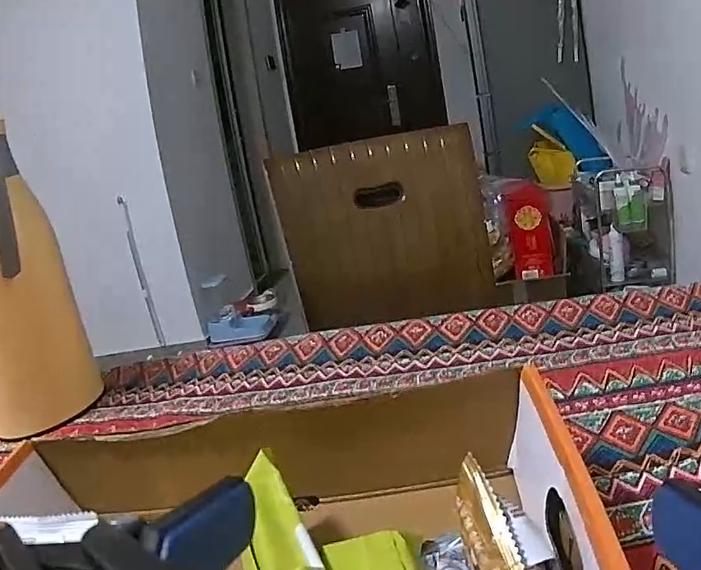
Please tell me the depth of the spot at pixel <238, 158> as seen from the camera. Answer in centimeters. Approximately 367.4 cm
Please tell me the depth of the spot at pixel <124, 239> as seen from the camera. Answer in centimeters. Approximately 281.3 cm
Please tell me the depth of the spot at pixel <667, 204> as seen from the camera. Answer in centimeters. Approximately 178.4 cm
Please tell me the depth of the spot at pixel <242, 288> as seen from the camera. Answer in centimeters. Approximately 349.9 cm
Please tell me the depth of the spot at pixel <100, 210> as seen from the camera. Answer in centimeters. Approximately 279.1 cm
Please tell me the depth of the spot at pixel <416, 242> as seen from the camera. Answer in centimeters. Approximately 112.5 cm
